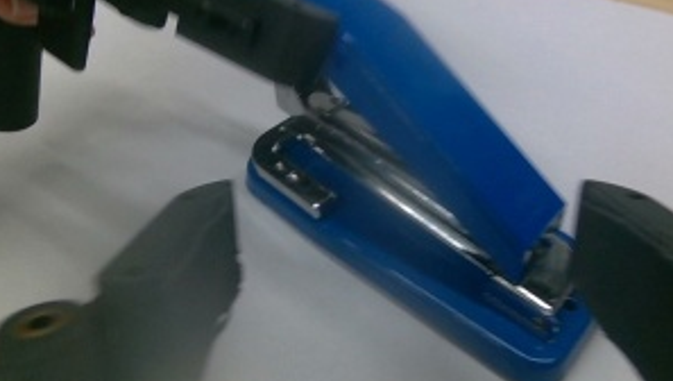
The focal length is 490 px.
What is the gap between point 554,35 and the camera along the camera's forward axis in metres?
0.264

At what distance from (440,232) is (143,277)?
0.101 m

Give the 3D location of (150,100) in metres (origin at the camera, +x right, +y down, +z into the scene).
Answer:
(-0.092, -0.045, 0.249)

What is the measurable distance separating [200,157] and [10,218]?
2.95 inches

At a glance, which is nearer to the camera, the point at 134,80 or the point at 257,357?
the point at 257,357

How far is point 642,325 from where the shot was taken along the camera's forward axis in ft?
0.231

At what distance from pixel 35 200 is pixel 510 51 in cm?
23.3

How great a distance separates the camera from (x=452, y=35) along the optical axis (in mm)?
273

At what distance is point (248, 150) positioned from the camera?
21.4 cm

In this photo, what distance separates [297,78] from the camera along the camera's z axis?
0.446ft

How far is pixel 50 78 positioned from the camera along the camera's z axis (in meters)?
0.273

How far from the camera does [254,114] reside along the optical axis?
0.763 feet

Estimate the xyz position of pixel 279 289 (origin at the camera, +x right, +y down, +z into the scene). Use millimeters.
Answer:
(-18, 32, 162)

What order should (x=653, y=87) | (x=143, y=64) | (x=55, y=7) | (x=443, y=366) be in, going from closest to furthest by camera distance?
(x=55, y=7), (x=443, y=366), (x=653, y=87), (x=143, y=64)

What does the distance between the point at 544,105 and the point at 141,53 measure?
0.220 metres

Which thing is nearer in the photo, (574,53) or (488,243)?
(488,243)

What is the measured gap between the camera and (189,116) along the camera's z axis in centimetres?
23.6
